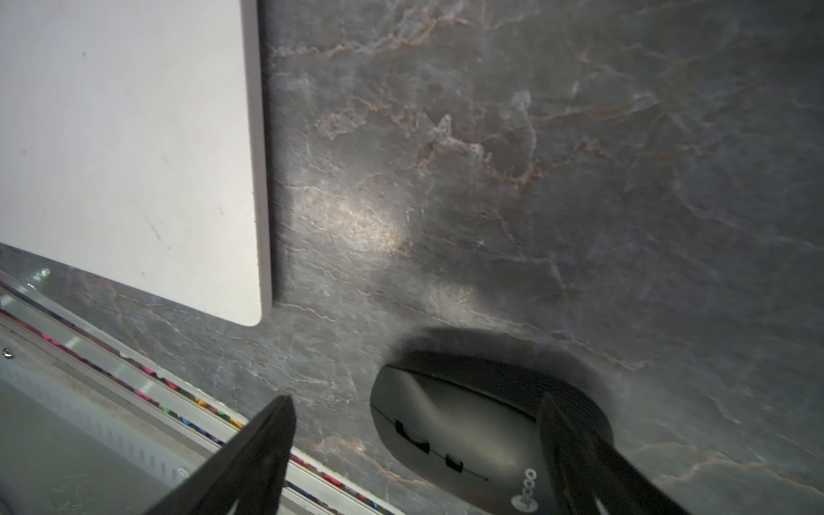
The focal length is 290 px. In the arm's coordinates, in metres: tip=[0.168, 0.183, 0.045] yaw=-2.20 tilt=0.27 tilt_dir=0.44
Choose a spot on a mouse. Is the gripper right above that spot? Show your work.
Mouse: pixel (453, 406)
Going straight down, the gripper lands at: (435, 343)
Error right in the picture ≈ 0.011 m
Error up in the picture ≈ -0.015 m
Picture right, in the arm's axes = (cos(yaw), sin(yaw)) = (cos(-2.20), sin(-2.20)) = (-0.589, -0.808)
Picture up, in the arm's axes = (-sin(yaw), cos(yaw)) = (0.808, -0.589)
Move = error right × picture right + error up × picture up = 0.011 × (-0.589, -0.808) + (-0.015) × (0.808, -0.589) = (-0.019, 0.000) m
Target = tip + move = (0.168, 0.183) + (-0.019, 0.000) = (0.149, 0.183) m
Length of the move = √((-0.019)² + 0.000²) = 0.019 m
Lined up (within 0.02 m)? 0.019 < 0.02, so yes
